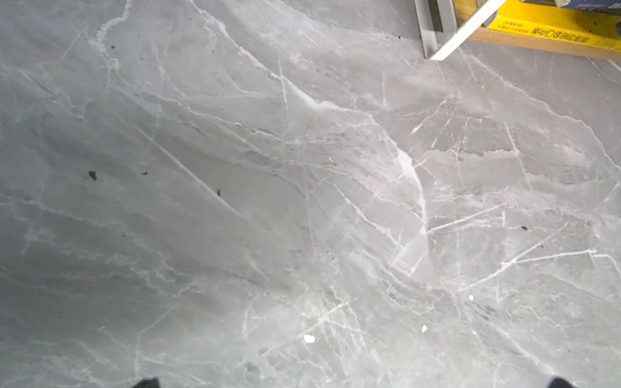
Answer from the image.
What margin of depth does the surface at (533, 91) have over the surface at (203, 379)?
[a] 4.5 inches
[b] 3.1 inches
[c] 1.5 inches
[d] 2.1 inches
a
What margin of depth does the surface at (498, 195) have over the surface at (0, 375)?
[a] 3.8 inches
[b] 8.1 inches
a
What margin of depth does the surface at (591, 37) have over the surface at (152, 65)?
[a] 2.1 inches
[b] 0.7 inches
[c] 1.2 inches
a
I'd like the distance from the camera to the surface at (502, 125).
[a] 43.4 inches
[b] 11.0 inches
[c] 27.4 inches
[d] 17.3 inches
b
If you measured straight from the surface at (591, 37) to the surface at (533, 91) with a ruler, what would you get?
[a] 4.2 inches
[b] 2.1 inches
b
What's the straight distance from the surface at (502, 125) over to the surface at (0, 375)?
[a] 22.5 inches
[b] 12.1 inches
b
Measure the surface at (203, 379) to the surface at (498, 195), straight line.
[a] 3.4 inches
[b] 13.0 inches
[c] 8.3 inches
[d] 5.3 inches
c
